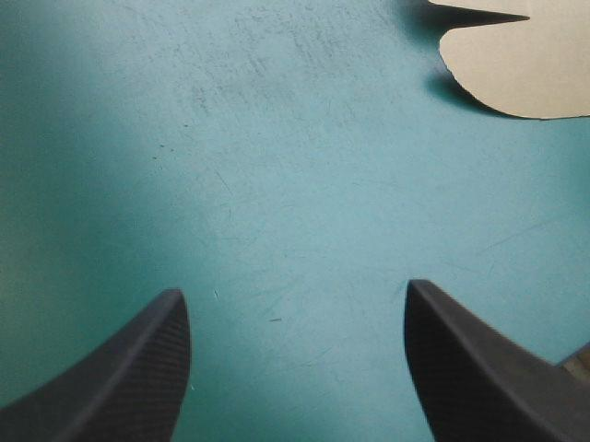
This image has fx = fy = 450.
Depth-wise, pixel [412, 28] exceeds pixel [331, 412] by 16 cm.
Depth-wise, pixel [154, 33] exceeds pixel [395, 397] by 14 cm.
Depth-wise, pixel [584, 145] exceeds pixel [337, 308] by 7 cm.
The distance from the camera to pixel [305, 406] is 33 cm.
